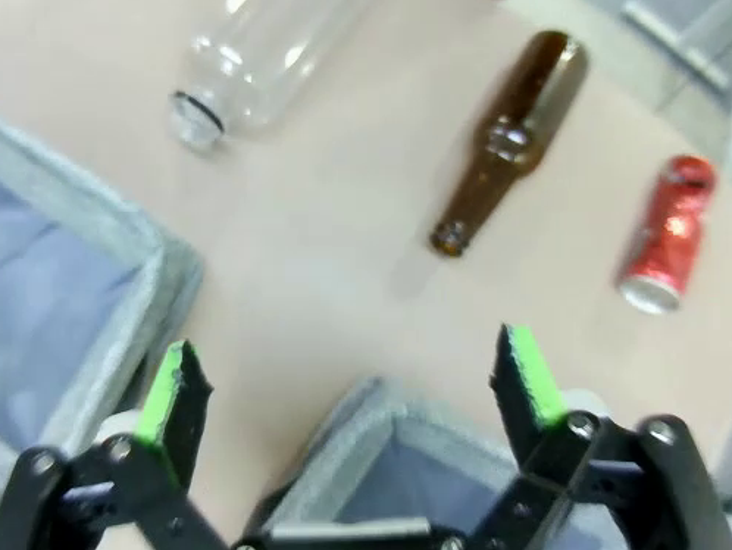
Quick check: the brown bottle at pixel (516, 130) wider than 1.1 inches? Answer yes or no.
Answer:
Yes.
